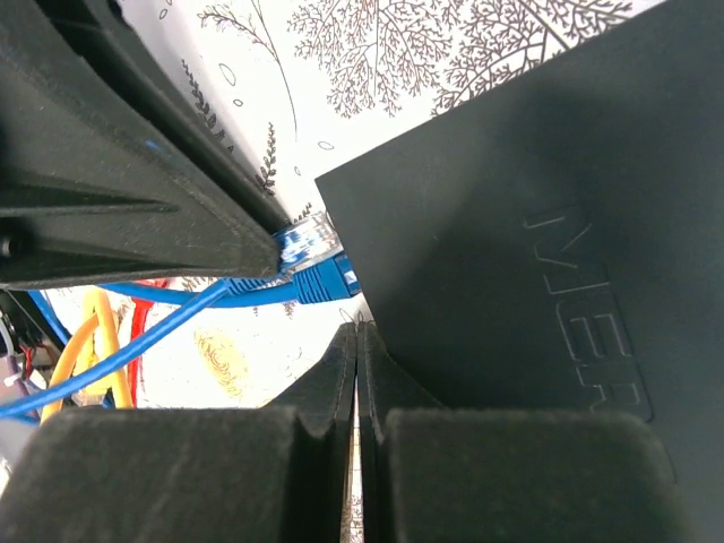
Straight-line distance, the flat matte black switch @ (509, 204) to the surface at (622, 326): 3.0 cm.
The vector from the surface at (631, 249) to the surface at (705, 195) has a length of 1.3 cm.
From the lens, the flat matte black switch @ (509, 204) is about 8.4 cm away.
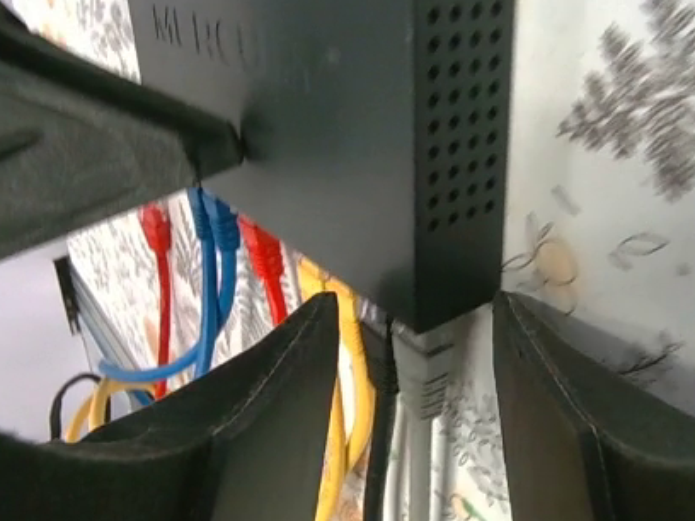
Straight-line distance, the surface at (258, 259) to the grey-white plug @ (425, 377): 9.5 cm.
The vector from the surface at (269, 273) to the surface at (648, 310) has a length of 14.2 cm.
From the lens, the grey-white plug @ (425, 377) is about 15.6 cm away.
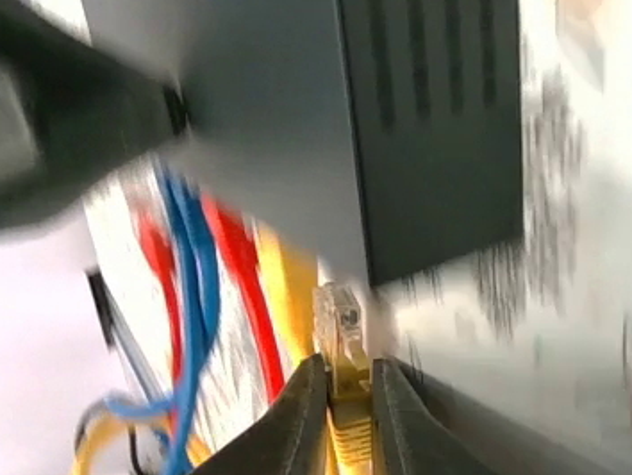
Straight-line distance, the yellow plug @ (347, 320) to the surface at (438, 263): 4.7 cm.
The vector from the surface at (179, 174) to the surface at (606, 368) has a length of 10.4 cm.
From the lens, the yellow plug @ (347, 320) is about 13.6 cm away.
